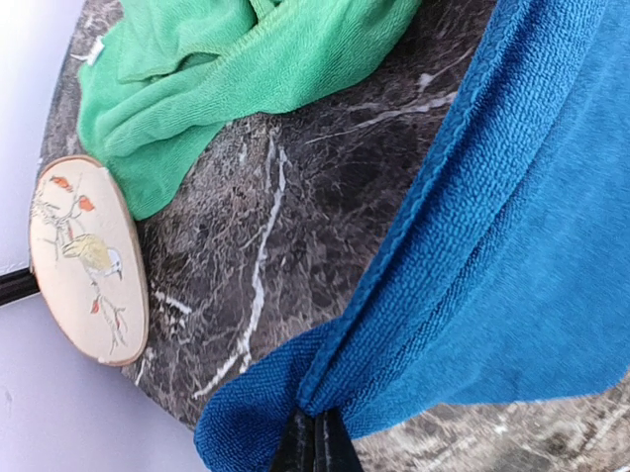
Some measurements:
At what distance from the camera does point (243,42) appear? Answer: 14.2 cm.
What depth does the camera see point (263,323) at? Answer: About 22.7 cm.
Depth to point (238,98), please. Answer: About 16.5 cm.
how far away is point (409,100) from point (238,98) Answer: Approximately 9.2 cm.
